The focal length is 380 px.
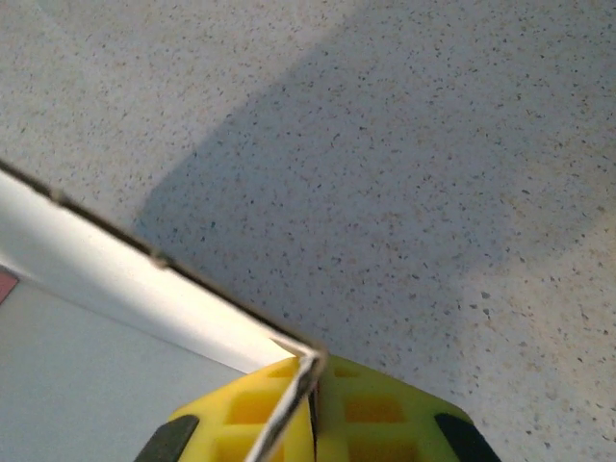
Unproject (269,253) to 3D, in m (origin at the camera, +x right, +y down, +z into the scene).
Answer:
(-0.024, 0.012, 0.235)

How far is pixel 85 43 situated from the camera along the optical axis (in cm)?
35.5

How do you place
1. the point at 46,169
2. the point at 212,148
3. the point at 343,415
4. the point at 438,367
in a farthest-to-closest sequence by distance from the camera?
1. the point at 46,169
2. the point at 212,148
3. the point at 438,367
4. the point at 343,415

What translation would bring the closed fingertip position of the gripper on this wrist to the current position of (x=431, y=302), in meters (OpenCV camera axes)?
(0.066, 0.003, 0.113)

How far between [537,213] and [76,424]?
28.8 centimetres

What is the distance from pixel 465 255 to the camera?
214 mm

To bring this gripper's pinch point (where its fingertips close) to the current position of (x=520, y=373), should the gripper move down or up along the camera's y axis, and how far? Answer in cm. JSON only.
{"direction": "down", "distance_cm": 3.4}

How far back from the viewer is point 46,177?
0.961ft

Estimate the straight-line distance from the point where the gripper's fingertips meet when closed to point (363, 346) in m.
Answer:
0.12

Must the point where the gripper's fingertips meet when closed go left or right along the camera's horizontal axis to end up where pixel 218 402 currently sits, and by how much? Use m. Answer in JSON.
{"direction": "left", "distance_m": 0.018}

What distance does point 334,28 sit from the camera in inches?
12.04

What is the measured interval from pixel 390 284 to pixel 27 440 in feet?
0.73

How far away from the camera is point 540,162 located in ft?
0.75

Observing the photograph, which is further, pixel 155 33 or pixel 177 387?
pixel 155 33

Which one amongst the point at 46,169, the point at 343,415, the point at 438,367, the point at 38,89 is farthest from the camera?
the point at 38,89

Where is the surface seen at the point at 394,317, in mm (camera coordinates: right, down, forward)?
(46, 45, 207)

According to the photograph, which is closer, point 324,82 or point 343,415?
point 343,415

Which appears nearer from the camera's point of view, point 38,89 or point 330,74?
point 330,74

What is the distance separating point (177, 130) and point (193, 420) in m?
0.27

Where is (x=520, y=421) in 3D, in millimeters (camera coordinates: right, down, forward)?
(100, 89, 178)

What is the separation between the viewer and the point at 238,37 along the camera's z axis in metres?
0.32

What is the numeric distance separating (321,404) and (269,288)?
0.527ft

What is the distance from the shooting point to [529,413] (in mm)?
178

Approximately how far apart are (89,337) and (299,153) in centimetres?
17.8

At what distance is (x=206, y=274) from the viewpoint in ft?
0.78

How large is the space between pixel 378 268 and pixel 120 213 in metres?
0.18

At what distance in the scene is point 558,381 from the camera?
181mm
